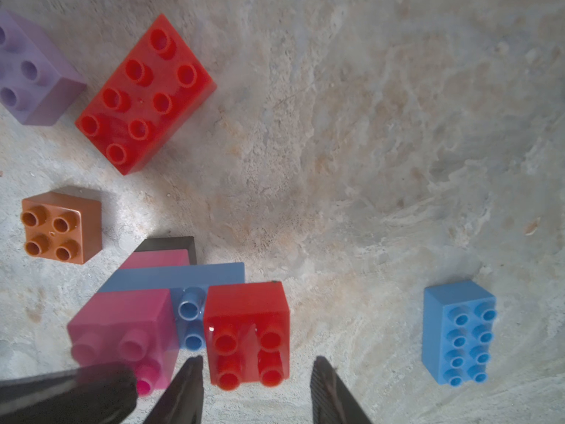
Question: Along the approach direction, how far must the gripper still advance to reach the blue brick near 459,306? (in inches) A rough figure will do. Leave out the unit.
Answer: 2

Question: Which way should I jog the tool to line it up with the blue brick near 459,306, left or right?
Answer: right

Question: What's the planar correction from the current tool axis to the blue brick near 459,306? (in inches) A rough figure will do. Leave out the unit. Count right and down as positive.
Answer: [5, 1]

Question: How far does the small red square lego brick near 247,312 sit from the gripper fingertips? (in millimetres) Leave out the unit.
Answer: 27

